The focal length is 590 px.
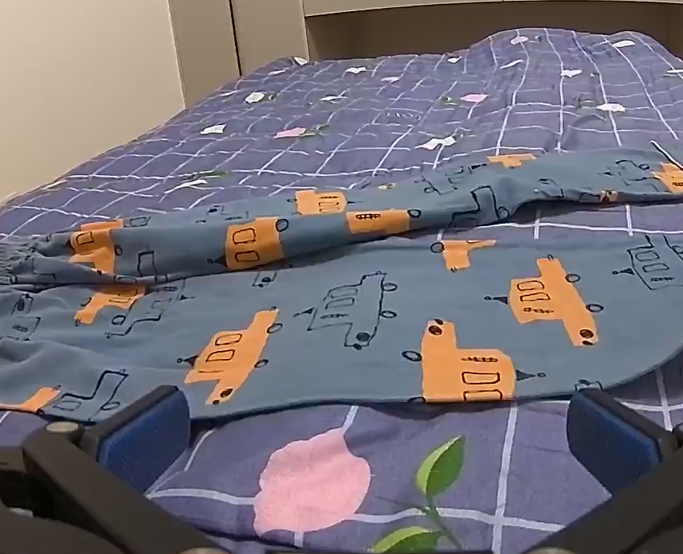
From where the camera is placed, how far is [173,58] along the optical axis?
2.10m

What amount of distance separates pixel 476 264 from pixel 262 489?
8.36 inches

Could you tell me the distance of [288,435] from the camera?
0.23 meters

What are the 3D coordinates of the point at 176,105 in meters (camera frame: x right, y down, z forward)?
(-0.641, -0.653, 2.151)

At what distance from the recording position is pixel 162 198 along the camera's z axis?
0.60 m

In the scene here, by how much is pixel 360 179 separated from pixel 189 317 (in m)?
0.27

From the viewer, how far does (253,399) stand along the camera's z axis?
0.26 m

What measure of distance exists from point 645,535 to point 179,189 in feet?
2.02

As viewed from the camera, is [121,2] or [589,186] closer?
[589,186]

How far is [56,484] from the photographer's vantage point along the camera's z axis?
0.07m

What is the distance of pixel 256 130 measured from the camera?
85.3 centimetres

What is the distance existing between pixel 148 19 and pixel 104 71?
0.32 metres

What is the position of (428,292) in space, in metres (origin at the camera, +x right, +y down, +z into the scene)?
(0.049, 0.009, 0.334)

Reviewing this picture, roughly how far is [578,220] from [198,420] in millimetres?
286

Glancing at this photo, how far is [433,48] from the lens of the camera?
6.430 ft

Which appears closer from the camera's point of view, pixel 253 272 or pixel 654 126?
pixel 253 272

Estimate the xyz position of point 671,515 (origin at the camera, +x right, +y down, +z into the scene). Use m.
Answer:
(0.041, 0.031, 0.062)

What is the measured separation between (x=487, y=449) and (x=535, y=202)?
263 millimetres

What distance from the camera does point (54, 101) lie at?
158.1cm

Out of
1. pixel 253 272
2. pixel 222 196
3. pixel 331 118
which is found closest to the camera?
pixel 253 272

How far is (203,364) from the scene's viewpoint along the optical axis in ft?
1.04

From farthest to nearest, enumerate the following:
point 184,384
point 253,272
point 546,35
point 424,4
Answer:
point 424,4 > point 546,35 > point 253,272 > point 184,384
